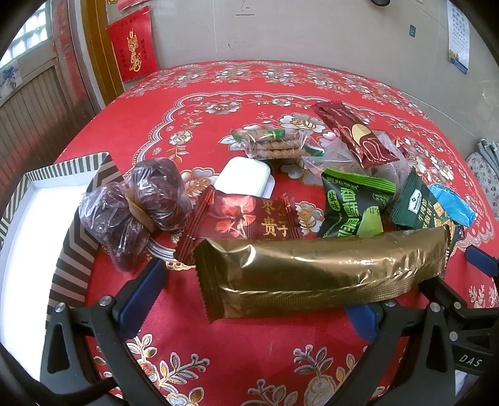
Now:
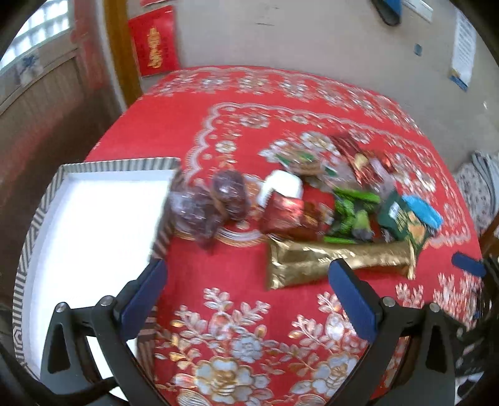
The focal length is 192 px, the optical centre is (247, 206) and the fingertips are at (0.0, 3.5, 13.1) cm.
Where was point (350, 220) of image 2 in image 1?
[353, 224]
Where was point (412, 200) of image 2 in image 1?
[435, 189]
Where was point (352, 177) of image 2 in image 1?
[350, 158]
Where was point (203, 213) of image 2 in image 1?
[110, 219]
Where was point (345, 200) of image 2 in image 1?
[342, 190]
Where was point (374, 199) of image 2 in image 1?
[386, 187]
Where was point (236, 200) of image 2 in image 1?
[156, 201]
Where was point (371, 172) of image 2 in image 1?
[378, 146]
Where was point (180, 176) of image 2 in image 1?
[112, 176]
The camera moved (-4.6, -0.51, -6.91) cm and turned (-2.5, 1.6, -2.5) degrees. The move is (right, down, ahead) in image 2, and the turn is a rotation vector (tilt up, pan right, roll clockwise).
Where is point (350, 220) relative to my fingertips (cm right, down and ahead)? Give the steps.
Same point in image 1: (353, 224)
Lens distortion: too large to triangulate
Depth by eye ≈ 16.9 cm
Right of the camera ≈ 10.1 cm
Down from the camera ≈ 1.4 cm
Offset = (right, down, depth) − fingertips = (10.1, 1.4, 16.9) − (0.0, 3.5, 13.1) = (10.1, -2.1, 3.8) cm
Between the fingers? no
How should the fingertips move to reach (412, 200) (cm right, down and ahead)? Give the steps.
Same point in image 1: (435, 189)
Lens distortion: too large to triangulate
Depth by eye ≈ 20.6 cm
Right of the camera ≈ 24.4 cm
Down from the camera ≈ -0.9 cm
Offset = (right, down, depth) − fingertips = (24.4, -0.9, 20.6) − (0.0, 3.5, 13.1) = (24.4, -4.4, 7.5) cm
Between the fingers? no
